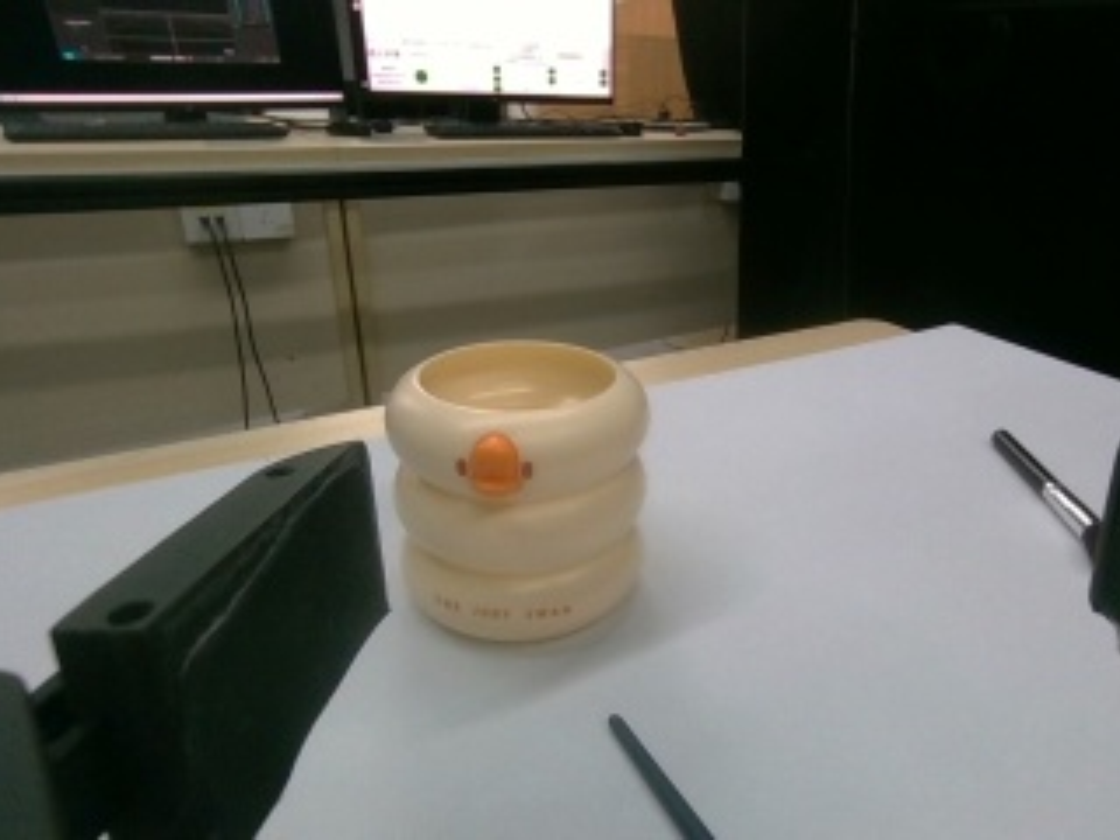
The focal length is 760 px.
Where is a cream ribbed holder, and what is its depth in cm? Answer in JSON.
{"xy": [484, 477], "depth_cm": 25.9}
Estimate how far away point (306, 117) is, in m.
1.633
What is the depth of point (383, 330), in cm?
154.1
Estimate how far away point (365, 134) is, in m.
1.558
